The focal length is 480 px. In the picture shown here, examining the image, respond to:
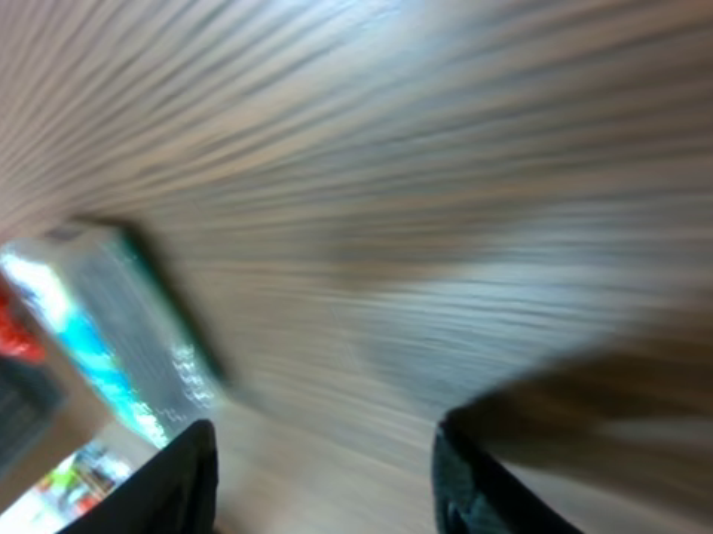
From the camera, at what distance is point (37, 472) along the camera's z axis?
0.77 meters

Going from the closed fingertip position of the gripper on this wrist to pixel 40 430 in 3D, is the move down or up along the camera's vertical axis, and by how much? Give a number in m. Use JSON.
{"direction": "down", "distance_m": 0.185}

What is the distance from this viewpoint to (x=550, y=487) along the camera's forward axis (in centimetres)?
8.7

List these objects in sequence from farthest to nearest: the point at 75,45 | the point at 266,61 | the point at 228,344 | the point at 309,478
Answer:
1. the point at 309,478
2. the point at 228,344
3. the point at 75,45
4. the point at 266,61

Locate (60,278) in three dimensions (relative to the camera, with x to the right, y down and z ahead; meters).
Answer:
(-0.079, 0.003, 0.123)

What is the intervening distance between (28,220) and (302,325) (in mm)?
174

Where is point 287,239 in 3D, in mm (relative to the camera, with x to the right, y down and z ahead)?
(-13, -5, 89)

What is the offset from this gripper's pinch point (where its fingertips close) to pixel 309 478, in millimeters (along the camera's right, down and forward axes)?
(-10, 40, 75)

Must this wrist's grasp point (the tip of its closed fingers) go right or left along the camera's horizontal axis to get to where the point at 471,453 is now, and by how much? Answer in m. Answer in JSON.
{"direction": "right", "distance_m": 0.025}

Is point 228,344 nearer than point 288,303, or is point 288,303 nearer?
point 288,303

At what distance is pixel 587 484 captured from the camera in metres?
0.08

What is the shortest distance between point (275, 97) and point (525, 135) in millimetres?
37

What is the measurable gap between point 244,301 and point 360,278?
0.146 feet

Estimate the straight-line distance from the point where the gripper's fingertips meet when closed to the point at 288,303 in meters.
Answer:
0.03

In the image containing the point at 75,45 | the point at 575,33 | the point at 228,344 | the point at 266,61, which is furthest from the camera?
the point at 228,344

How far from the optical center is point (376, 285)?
8.1 centimetres

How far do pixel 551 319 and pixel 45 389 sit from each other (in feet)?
2.37

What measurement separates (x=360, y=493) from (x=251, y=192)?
0.343ft

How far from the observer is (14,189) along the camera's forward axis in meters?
0.19

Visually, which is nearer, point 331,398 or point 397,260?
point 397,260

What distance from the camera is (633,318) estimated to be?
0.186 ft

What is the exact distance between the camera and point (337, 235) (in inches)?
3.12

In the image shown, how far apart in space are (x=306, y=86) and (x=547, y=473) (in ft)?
0.25

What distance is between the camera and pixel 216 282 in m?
0.12

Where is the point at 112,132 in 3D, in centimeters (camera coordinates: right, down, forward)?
(-5.7, -3.2, 10.9)

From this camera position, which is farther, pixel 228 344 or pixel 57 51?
pixel 228 344

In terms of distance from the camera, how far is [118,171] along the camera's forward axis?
119mm
